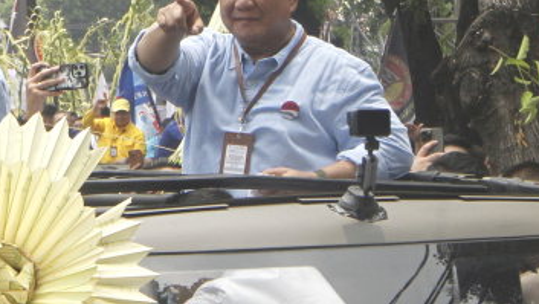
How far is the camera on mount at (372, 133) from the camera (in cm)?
262.3
